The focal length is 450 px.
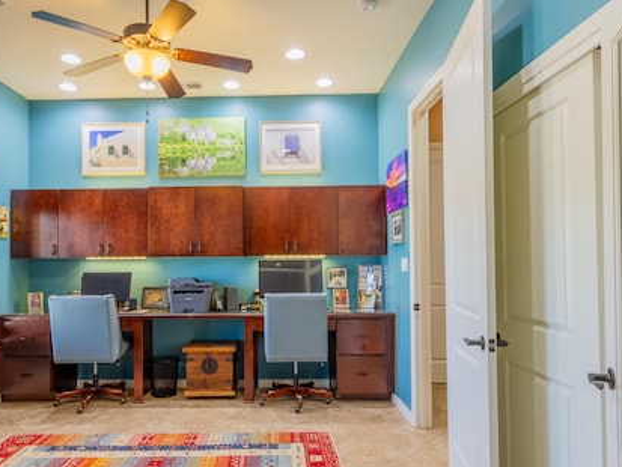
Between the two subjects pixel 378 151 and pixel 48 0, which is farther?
pixel 378 151

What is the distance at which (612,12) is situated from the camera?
1435mm

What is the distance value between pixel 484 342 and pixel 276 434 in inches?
73.6

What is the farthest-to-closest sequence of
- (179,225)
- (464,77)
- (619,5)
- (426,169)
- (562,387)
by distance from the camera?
1. (179,225)
2. (426,169)
3. (464,77)
4. (562,387)
5. (619,5)

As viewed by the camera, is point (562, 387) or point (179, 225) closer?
point (562, 387)

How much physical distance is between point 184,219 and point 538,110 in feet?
10.1

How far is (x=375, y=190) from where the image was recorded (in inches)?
169

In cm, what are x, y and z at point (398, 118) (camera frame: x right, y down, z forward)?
(70, -95, 384)

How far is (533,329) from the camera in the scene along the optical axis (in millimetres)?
1906

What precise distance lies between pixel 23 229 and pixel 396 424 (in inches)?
147

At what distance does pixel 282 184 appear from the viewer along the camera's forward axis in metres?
4.52

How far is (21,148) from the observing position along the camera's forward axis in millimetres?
4211

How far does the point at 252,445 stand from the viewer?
2912mm

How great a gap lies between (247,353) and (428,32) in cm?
281

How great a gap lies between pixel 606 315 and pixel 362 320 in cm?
252

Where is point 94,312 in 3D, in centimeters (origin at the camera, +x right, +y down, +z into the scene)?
(-175, 64, 344)

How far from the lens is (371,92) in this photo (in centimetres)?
457

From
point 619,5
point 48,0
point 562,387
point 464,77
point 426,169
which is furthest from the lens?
point 426,169

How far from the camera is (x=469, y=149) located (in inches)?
81.5

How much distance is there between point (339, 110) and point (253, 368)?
2639mm

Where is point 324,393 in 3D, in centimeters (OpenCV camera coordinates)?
(10, 136, 379)

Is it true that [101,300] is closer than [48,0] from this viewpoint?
No

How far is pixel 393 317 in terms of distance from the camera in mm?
3913
